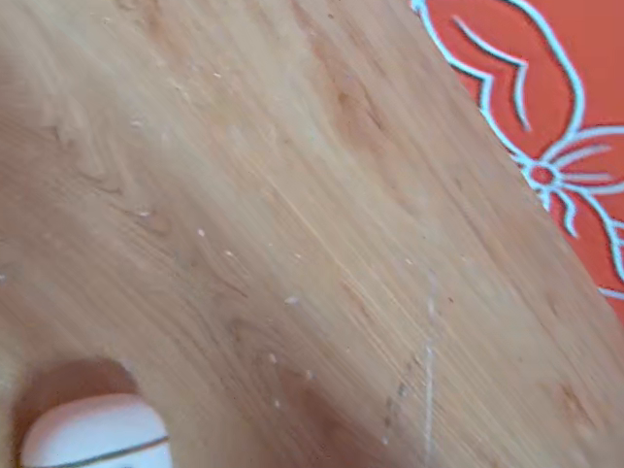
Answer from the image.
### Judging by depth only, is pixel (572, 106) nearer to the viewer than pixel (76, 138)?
No.

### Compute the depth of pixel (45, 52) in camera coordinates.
About 23.6 cm.

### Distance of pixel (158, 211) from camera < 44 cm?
Yes.

